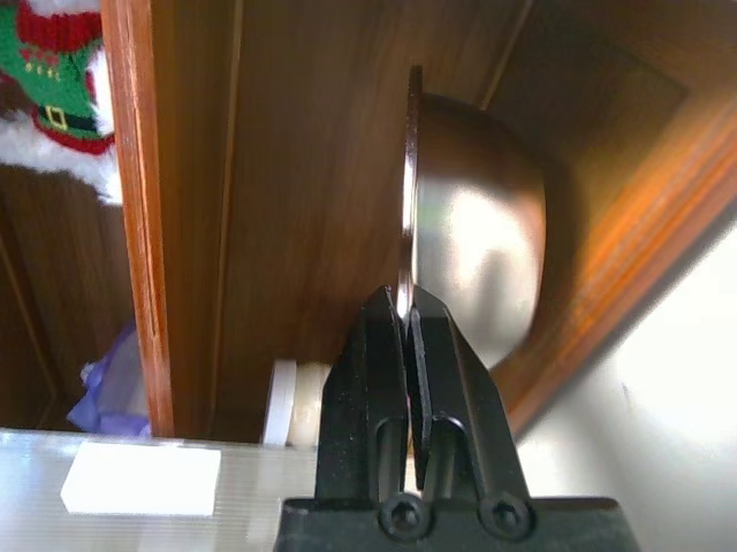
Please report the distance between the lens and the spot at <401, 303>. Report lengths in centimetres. 9.9 centimetres.
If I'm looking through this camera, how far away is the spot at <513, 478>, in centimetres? 6.7 centimetres.
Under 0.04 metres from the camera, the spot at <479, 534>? Nope.
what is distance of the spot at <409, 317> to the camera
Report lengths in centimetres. 9.3 centimetres.
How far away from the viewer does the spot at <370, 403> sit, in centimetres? 7.4 centimetres.
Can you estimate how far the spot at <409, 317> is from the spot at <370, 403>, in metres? 0.024 metres.
